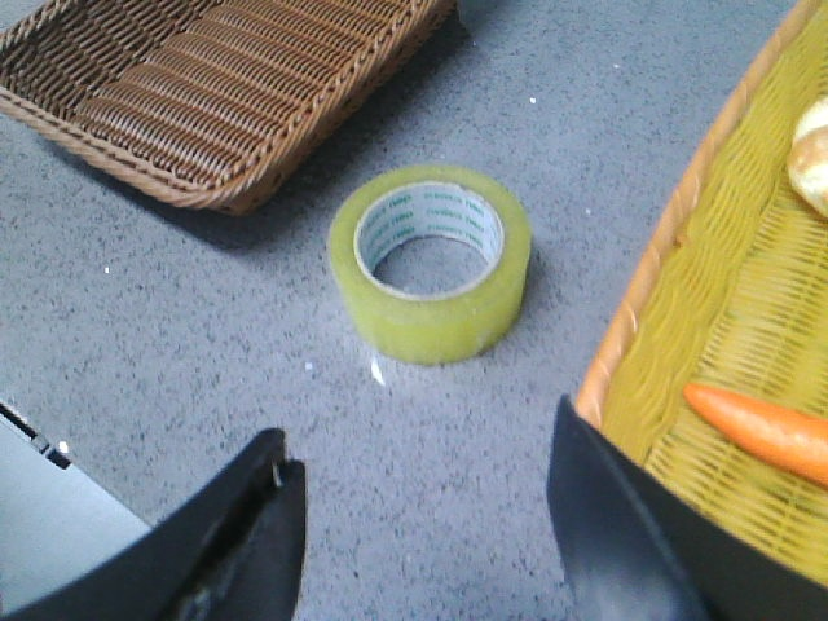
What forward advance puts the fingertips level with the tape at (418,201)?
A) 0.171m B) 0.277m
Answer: B
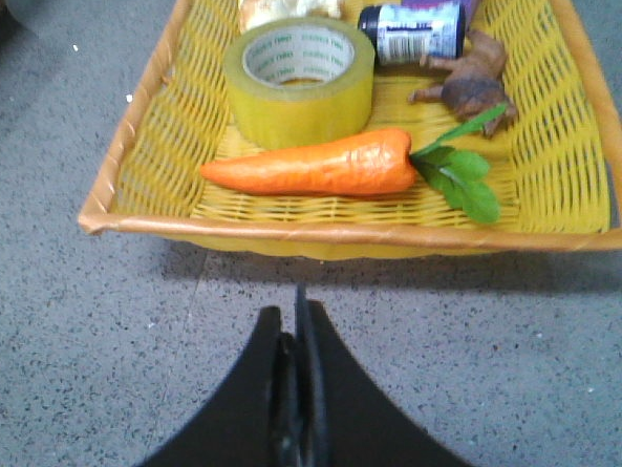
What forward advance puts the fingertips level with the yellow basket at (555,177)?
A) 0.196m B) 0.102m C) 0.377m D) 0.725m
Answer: A
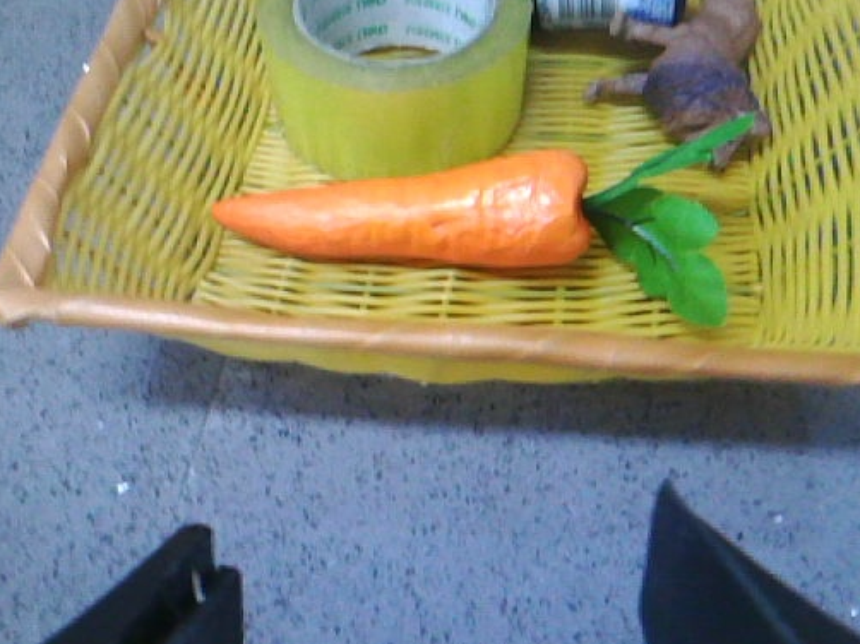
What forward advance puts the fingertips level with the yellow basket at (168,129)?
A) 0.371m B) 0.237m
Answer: B
